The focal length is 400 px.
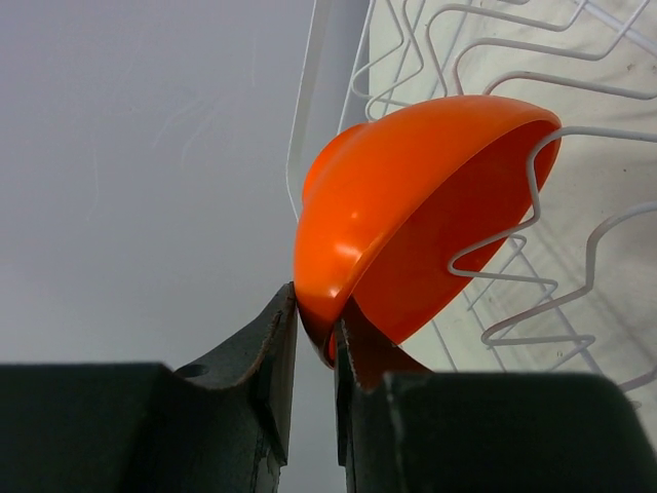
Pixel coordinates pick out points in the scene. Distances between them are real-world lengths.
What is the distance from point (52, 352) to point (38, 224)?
13.3cm

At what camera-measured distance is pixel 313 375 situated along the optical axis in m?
0.53

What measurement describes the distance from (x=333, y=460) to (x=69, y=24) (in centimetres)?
59.6

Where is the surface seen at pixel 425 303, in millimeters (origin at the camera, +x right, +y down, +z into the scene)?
(44, 26, 196)

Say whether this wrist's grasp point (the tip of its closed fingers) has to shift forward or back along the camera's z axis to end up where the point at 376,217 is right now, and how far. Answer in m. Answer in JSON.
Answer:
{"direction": "back", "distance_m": 0.044}

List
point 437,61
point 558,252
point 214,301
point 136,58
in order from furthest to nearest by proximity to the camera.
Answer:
point 214,301 → point 136,58 → point 437,61 → point 558,252

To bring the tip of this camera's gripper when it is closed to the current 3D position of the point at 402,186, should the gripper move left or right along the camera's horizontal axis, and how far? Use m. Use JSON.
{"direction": "right", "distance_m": 0.026}

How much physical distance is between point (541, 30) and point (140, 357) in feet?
1.53

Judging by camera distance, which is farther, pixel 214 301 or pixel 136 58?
pixel 214 301

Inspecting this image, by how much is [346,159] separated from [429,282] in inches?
3.78

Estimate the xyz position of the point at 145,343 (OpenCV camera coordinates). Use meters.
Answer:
(-0.209, 0.103, 0.439)

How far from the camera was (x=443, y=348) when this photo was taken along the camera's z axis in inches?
13.27

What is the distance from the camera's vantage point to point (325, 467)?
0.56 m

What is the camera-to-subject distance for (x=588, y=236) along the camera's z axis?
8.23 inches

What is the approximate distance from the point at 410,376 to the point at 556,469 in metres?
0.01

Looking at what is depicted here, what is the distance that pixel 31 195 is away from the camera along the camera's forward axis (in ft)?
1.24

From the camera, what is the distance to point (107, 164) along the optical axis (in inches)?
15.54

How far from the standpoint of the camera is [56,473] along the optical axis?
0.095 ft

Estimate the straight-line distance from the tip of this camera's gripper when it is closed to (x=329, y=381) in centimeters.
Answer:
42.0

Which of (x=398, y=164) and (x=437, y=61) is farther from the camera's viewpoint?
(x=437, y=61)

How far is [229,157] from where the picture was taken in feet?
1.43

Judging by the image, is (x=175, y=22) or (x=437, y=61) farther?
(x=175, y=22)

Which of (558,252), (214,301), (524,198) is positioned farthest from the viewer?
(214,301)

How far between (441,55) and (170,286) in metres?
0.35

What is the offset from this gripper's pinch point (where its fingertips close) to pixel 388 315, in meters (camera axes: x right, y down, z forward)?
(0.033, 0.006, 0.038)

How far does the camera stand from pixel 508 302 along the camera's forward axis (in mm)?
266

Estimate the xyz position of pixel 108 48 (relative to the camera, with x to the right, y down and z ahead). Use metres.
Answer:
(-0.216, -0.192, 0.377)
